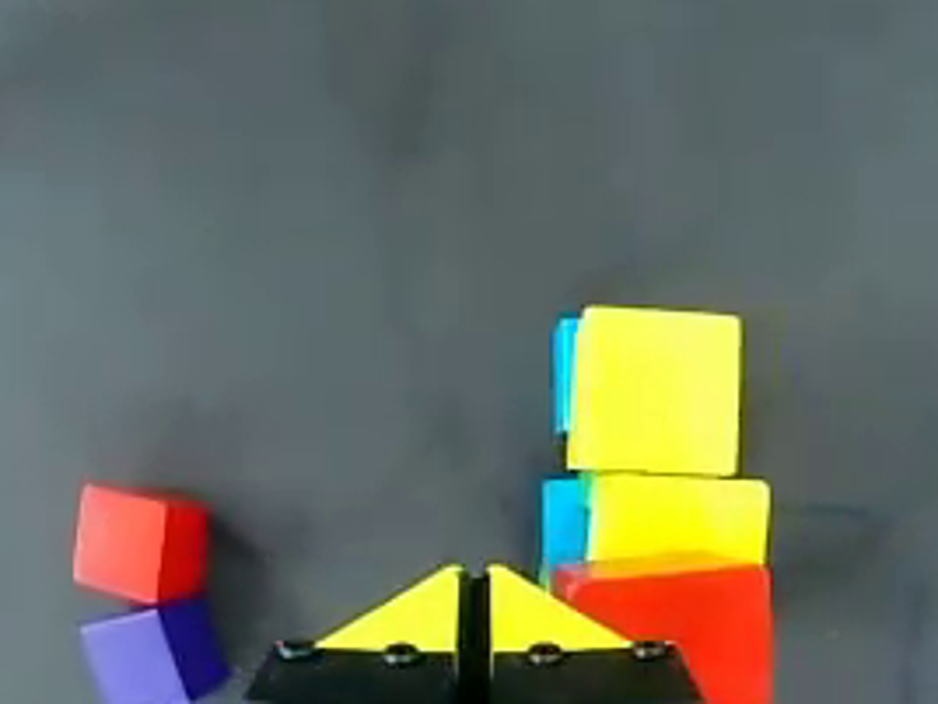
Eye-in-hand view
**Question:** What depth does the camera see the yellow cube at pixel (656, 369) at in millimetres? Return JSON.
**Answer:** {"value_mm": 134}

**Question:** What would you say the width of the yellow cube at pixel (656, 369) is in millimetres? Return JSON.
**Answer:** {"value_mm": 31}

